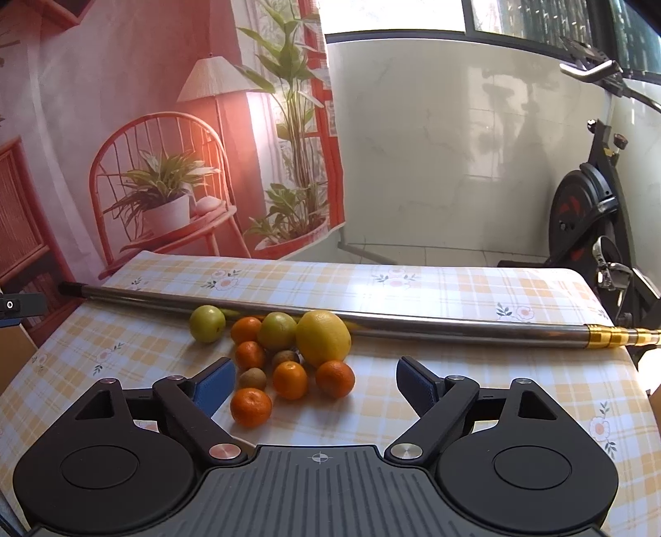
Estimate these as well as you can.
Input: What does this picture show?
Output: A gripper faces a cloth-covered table holding a pile of round fruit and a long metal pole, with a printed room scene and an exercise bike behind it.
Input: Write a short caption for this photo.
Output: Fruit and a metal pole on a table
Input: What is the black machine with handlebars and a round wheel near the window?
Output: An exercise bike
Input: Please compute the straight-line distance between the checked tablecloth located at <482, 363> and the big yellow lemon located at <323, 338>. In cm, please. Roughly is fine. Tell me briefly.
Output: About 17 cm.
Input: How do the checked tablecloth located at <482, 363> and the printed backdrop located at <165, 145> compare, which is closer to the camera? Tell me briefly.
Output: The checked tablecloth is the nearer one.
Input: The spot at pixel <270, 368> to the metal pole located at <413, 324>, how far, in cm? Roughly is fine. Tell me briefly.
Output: I get 16 cm.
